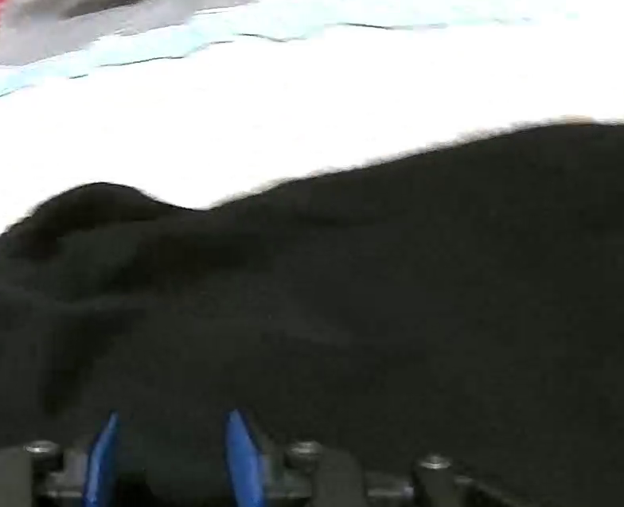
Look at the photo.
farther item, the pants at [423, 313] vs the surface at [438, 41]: the surface at [438, 41]
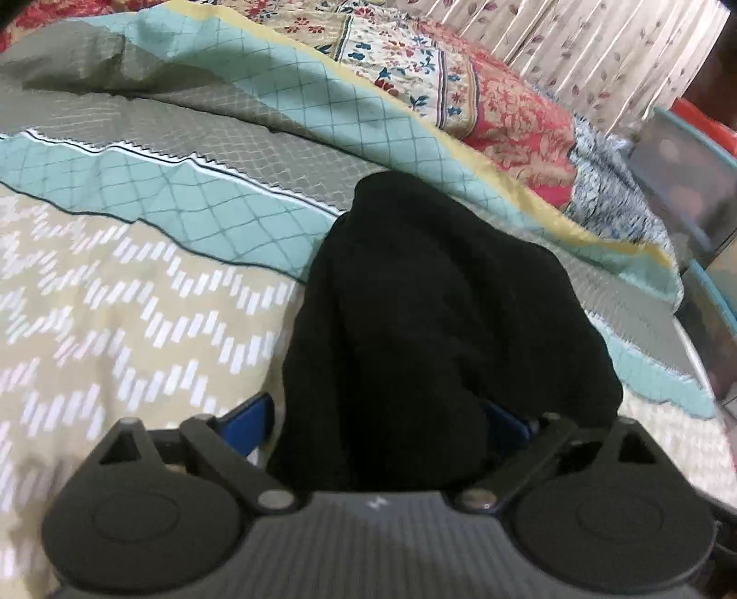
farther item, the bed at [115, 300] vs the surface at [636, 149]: the surface at [636, 149]
